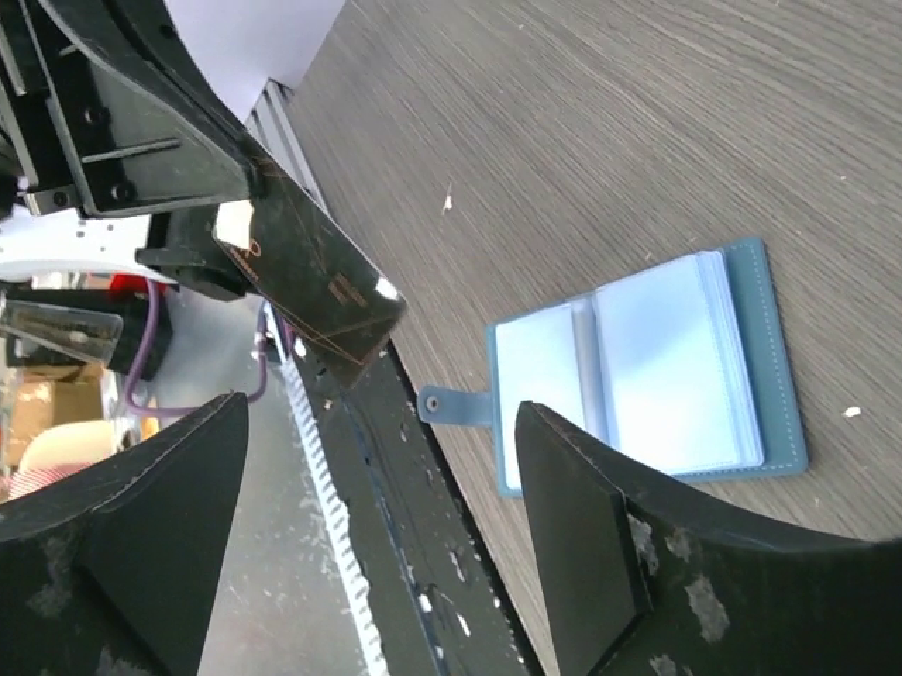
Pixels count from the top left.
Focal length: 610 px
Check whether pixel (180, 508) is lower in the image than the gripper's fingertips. Yes
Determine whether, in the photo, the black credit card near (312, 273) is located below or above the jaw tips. Above
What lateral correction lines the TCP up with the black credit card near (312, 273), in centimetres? Left by 2 cm
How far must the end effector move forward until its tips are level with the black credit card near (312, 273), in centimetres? 7 cm
